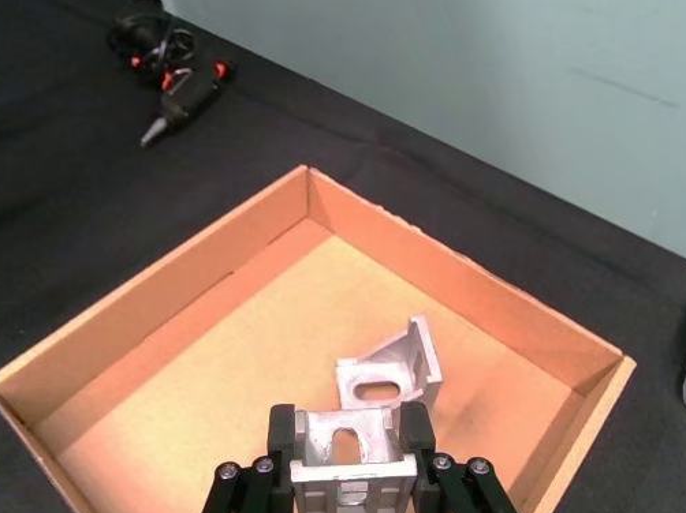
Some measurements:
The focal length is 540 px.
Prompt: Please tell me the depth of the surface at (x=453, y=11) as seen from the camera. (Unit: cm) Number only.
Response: 64.0

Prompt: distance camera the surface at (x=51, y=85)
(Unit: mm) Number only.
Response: 439

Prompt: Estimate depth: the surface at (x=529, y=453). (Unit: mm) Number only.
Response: 255

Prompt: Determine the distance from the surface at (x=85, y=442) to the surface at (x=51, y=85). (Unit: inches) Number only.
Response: 13.1

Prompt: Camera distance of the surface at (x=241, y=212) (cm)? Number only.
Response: 29.5

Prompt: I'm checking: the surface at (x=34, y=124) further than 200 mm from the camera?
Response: yep

